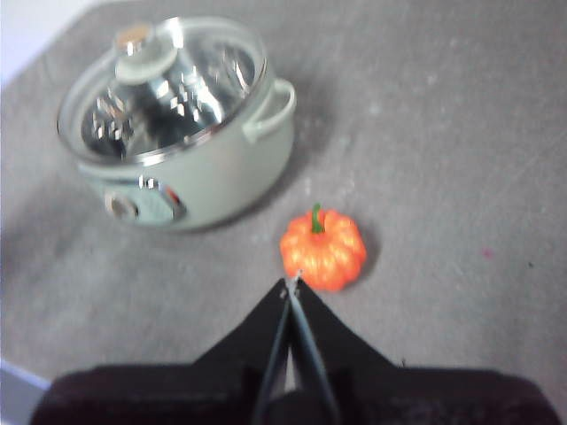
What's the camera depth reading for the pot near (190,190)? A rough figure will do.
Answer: 40 centimetres
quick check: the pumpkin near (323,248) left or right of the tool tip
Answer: Right
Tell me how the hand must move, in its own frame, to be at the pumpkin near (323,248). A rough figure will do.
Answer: Right: 3 centimetres; down: 9 centimetres; forward: 21 centimetres
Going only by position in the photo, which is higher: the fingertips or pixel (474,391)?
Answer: The fingertips
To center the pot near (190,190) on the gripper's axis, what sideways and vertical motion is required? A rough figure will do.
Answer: Left: 10 centimetres; down: 5 centimetres
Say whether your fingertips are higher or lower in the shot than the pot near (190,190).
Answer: Lower
